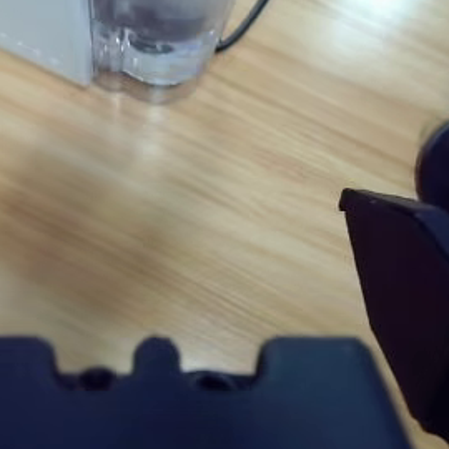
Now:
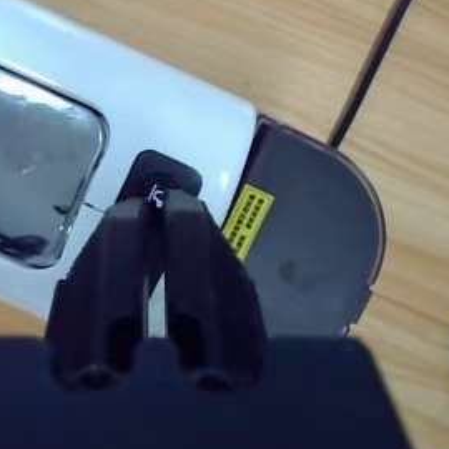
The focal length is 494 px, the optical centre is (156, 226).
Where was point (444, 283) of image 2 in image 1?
[398, 122]
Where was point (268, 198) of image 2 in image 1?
out of view
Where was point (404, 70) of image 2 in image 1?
out of view
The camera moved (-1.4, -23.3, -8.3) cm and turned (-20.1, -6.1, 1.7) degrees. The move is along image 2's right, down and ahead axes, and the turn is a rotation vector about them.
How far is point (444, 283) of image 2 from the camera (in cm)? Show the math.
Same point in image 1: (398, 122)
Lens distortion: small
Without the rotation = (398, 122) rotated by (20.1, 6.1, -1.7) degrees = (508, -109)
Parallax in y = -109 - 283 = -392 px
Pixels from centre = -109 - 226 = -335 px
Depth = (focal length · move down - pixels from centre · move ahead) / parallax = (494 · (-23.3) - (-335) · (-8.3)) / (-392) = (-11510.2 - 2780.5) / (-392) = -14290.7 / (-392) = 36.5 cm
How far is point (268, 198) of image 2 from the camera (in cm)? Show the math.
Same point in image 1: out of view, so can't triangulate
Depth ≈ 19.0 cm
